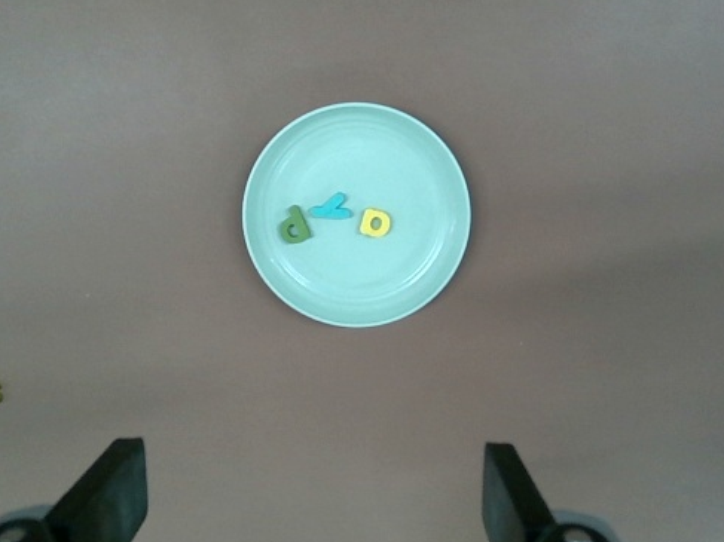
How far should the hand move laterally to line up with the blue plate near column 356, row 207 (m)? -> 0.013 m right
Would the blue plate remain out ahead of the end effector after it moves 0.7 m forward? -> no
Does the robot need to move its hand up or down, as its camera sees things, to point at the blue plate? -> up
